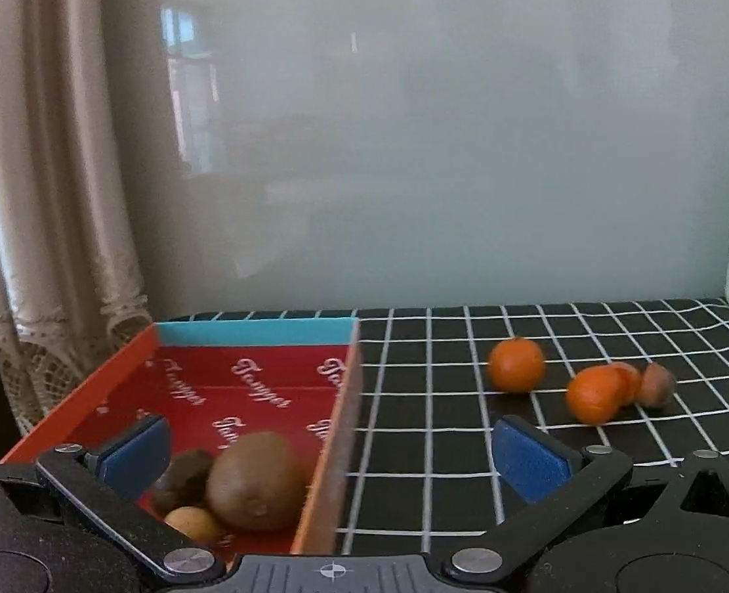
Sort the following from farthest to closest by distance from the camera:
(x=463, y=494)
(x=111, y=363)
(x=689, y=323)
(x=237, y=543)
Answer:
(x=689, y=323), (x=111, y=363), (x=463, y=494), (x=237, y=543)

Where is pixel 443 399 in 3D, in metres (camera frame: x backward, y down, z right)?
(-0.351, 0.075, 0.058)

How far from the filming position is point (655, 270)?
1.632ft

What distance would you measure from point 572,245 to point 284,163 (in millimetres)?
332

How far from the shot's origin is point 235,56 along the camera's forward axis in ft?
1.616

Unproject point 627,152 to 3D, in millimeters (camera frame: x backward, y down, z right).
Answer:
(-464, -156, 290)

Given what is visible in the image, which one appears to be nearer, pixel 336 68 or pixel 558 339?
pixel 558 339

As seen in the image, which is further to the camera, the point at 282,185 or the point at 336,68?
the point at 282,185

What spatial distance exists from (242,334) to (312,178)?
230 millimetres

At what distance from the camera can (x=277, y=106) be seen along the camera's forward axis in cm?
50.7

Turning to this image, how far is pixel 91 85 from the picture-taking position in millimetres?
462

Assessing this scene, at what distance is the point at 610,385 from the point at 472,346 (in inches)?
6.18

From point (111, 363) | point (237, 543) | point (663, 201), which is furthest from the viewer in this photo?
point (663, 201)

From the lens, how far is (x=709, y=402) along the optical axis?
11.59 inches

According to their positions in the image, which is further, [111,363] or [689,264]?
[689,264]

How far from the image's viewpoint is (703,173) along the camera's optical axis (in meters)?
0.453

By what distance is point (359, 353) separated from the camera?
1.085ft

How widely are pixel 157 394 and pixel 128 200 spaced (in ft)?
1.045

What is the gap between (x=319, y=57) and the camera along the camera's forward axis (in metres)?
0.484

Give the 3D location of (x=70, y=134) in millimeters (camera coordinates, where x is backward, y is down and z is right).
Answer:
(-479, -192, -342)

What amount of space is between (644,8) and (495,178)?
0.274m

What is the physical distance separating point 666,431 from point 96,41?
0.665 meters

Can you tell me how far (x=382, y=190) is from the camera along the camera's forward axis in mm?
522
